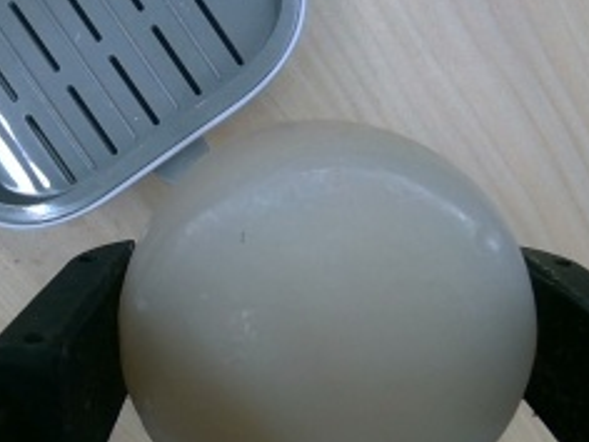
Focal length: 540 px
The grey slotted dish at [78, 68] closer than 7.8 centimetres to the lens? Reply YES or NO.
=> NO
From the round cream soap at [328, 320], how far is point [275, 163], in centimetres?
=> ~2.3 centimetres
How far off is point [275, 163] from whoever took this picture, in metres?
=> ~0.075 metres
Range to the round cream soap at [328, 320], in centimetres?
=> ~7.6 centimetres
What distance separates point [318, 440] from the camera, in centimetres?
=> ~8.1 centimetres
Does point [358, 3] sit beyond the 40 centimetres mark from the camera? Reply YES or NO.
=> NO
